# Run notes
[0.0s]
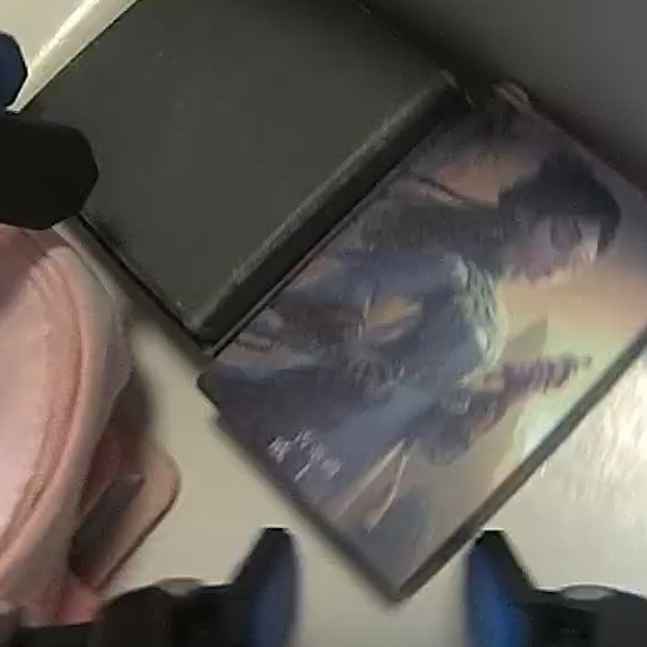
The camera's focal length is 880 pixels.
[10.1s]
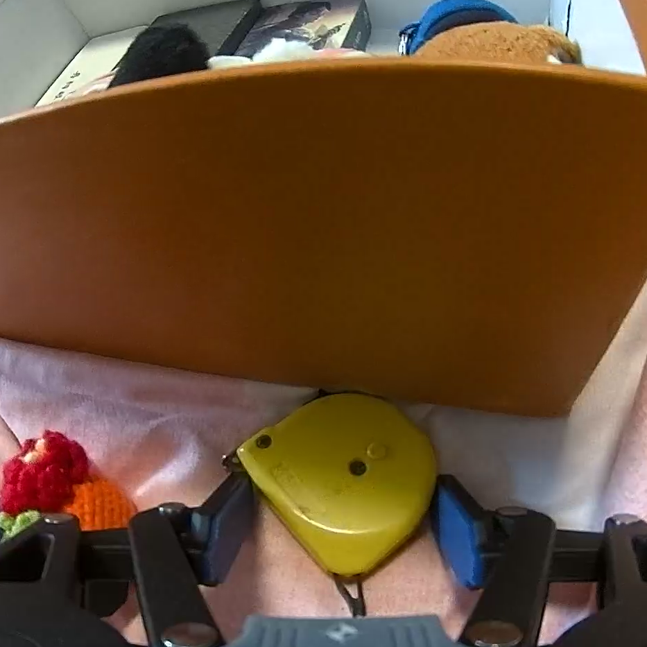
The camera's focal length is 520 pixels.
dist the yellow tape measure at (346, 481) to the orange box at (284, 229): 7 cm
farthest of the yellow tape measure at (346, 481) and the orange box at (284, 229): the yellow tape measure
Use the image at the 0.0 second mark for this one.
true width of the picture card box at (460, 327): 6 cm
